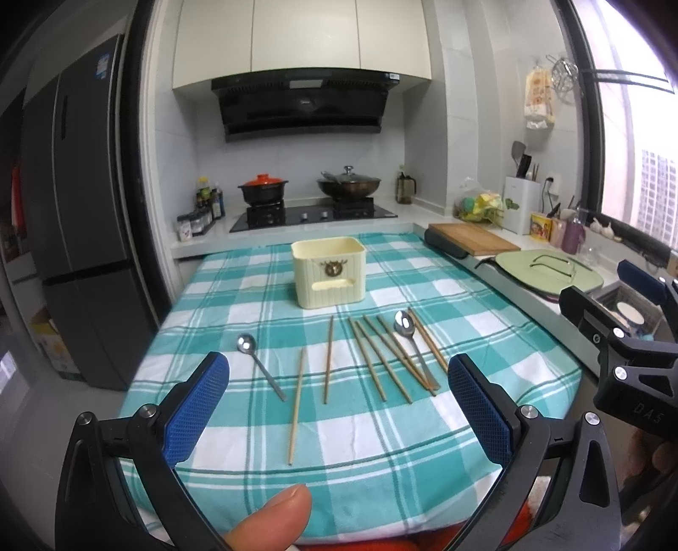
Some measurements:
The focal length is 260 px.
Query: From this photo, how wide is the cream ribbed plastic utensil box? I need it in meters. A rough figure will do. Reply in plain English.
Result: About 0.15 metres across.
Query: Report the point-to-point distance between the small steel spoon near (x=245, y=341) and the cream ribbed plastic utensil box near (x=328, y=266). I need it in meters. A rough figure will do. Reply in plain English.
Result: Looks like 0.23 metres.
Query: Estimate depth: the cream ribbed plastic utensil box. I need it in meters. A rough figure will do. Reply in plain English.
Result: Around 0.55 metres.
